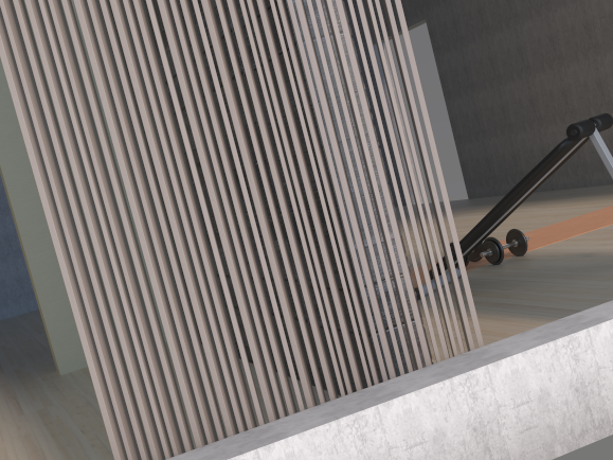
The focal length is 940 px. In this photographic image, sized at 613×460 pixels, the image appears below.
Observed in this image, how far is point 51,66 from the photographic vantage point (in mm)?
2322

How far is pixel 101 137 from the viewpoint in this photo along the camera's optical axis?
235 cm

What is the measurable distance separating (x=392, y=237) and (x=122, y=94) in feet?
3.82

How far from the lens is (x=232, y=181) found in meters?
2.47

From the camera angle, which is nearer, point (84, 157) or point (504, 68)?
point (84, 157)

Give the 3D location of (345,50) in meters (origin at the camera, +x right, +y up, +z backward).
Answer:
(0.13, 0.60, -3.15)

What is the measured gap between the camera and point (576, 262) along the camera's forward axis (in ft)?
16.8

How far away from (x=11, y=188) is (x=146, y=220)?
11.5ft

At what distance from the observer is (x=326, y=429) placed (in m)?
2.33

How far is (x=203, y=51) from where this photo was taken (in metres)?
4.01

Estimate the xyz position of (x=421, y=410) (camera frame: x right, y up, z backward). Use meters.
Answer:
(0.30, -0.47, -2.42)

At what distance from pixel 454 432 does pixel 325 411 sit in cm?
34

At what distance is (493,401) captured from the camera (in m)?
2.50

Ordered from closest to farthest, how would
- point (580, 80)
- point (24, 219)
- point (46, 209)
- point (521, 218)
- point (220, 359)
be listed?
point (46, 209) < point (220, 359) < point (24, 219) < point (521, 218) < point (580, 80)

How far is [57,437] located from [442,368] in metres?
2.17

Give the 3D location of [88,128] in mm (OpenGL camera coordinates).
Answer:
(-546, 252, -2340)

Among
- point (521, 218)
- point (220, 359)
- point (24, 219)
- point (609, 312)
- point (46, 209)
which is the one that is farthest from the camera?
point (521, 218)

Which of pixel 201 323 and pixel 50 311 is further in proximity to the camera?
pixel 50 311

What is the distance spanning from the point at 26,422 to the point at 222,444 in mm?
2523

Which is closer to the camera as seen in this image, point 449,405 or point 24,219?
point 449,405

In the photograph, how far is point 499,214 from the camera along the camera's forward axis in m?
4.93

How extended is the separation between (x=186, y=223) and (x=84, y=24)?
1.82 feet

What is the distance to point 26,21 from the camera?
2.31 m
